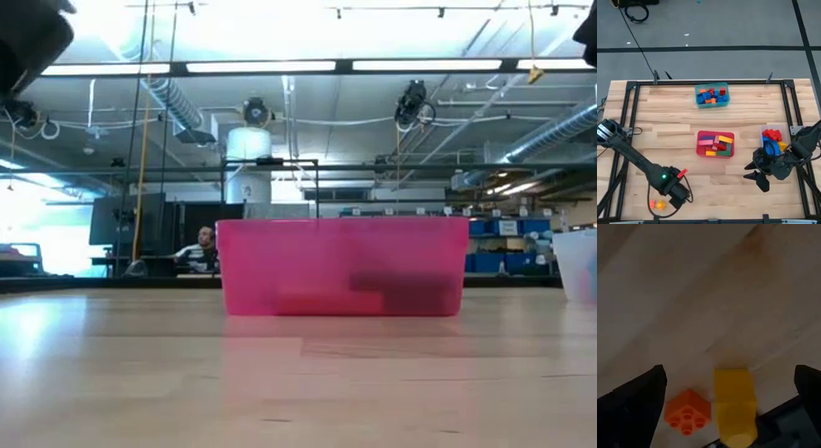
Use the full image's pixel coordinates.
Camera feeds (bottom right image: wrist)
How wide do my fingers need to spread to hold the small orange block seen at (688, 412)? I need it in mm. 38 millimeters
